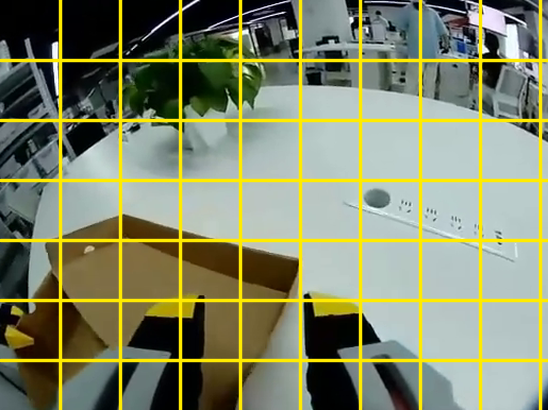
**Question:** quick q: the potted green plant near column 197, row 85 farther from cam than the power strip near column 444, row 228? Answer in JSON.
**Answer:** {"estimate": true}

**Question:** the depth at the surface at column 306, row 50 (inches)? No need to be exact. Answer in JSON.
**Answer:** {"estimate_in": 111}

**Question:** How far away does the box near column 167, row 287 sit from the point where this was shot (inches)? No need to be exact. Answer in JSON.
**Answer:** {"estimate_in": 8}

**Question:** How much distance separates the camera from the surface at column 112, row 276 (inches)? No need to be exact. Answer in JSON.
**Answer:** {"estimate_in": 8}

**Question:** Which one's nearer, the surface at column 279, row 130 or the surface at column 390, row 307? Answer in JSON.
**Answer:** {"estimate": "surface at column 390, row 307"}

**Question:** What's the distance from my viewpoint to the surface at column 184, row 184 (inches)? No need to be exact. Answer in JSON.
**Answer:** {"estimate_in": 17}

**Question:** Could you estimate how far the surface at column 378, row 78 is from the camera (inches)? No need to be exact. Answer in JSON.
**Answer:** {"estimate_in": 90}

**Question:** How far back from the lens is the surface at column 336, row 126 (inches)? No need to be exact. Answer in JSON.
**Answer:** {"estimate_in": 19}

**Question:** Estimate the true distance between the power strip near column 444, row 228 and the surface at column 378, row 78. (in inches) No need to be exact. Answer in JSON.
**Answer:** {"estimate_in": 111}

